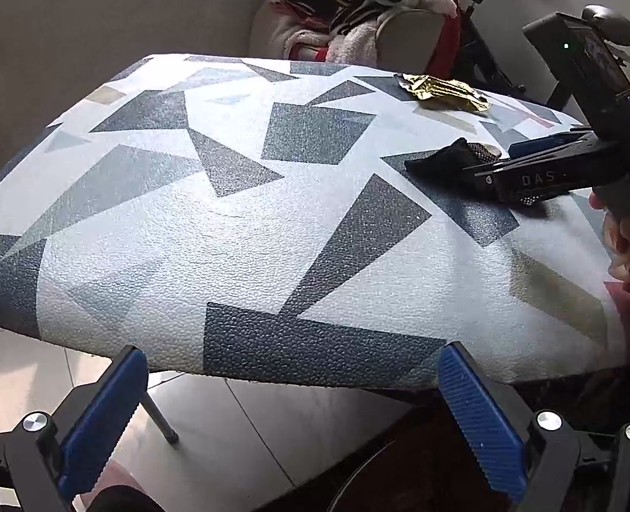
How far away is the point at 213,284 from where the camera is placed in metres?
0.182

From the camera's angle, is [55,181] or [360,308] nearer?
[360,308]

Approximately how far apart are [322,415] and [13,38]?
134.4 centimetres

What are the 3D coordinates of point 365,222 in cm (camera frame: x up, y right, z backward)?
(2.2, 3.3, -23.4)

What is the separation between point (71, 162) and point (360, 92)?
1.230 ft

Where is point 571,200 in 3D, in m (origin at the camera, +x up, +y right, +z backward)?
(0.053, 0.267, -0.300)

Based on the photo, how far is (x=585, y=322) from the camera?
0.603 ft

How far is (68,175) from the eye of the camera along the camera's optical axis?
24.6cm

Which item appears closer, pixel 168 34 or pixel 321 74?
pixel 321 74

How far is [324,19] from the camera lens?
939mm

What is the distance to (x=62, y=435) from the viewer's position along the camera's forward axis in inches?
2.38

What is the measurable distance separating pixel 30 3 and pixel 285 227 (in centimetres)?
118.4

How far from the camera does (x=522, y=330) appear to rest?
0.178 metres

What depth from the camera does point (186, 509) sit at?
462 millimetres

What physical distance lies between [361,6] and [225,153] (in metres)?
0.864

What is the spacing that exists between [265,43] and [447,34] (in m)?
0.604

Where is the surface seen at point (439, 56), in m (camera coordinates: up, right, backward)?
(0.633, 0.412, -0.981)

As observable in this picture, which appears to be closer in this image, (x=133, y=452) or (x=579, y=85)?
(x=579, y=85)

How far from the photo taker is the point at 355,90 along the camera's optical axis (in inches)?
18.10

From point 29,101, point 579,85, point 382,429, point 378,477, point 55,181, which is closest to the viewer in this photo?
point 579,85

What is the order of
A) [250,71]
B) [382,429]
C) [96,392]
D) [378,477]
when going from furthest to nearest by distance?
[382,429] > [250,71] > [378,477] > [96,392]

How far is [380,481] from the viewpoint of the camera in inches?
10.73

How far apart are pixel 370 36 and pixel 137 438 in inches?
41.30
